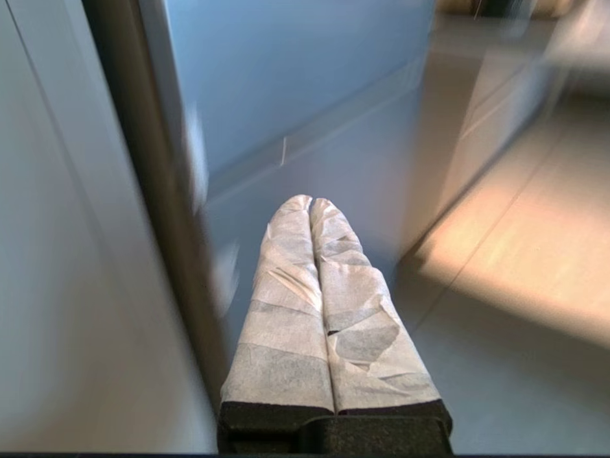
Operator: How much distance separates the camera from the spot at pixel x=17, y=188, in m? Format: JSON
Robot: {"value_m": 0.376}
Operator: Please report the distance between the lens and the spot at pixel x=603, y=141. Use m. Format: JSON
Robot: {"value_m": 2.257}
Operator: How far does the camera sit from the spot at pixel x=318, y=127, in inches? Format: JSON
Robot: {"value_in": 24.8}
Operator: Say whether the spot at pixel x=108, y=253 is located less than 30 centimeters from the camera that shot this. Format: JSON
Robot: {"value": false}
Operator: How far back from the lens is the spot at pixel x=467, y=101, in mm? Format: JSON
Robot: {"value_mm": 1423}
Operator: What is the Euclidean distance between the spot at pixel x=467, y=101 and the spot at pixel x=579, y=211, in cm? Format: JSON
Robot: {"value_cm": 77.0}
